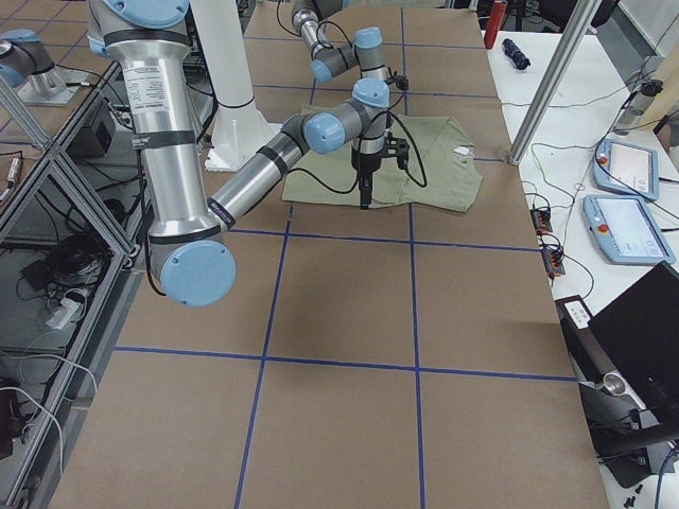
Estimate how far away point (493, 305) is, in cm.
110.8
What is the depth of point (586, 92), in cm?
187.3
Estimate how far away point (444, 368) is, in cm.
100.3
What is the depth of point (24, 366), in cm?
172.5
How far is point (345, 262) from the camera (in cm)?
119.0
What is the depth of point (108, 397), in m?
0.960
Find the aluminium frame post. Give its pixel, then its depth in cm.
(581, 18), 101.9 cm
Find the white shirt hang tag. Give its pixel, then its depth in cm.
(460, 150), 147.3 cm
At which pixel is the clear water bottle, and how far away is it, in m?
(649, 88), 1.557 m
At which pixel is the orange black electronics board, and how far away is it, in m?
(553, 255), 1.283 m
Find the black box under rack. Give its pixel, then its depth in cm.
(93, 140), 242.6 cm
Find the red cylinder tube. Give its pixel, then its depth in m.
(497, 15), 1.976 m
